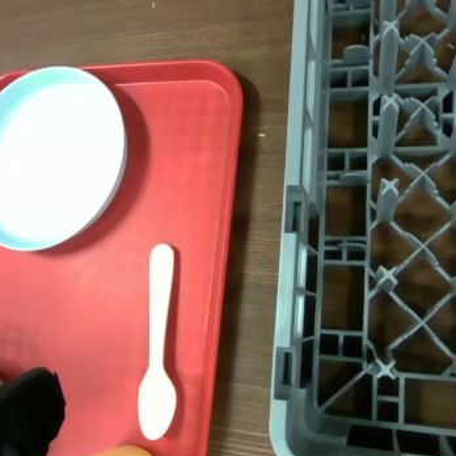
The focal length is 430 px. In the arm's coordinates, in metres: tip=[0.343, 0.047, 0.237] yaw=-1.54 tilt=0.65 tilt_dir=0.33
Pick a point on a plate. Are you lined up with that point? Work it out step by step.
Plate: at (46, 156)
Spot straight below the gripper: (326, 339)
Offset right in the picture ≈ -0.275 m
Offset up in the picture ≈ 0.173 m
Picture right, in the arm's axes = (cos(yaw), sin(yaw)) = (cos(-1.54), sin(-1.54)) = (0.031, -1.000)
Picture up, in the arm's axes = (-sin(yaw), cos(yaw)) = (1.000, 0.031)
Move = offset right · picture right + offset up · picture up = -0.275 · (0.031, -1.000) + 0.173 · (1.000, 0.031) = (0.164, 0.280) m
Goal = tip + move = (0.343, 0.047) + (0.164, 0.280) = (0.507, 0.327) m
Length of the move = √(0.164² + 0.280²) = 0.324 m
Lined up (within 0.02 m)? 0.324 ≥ 0.02, so no
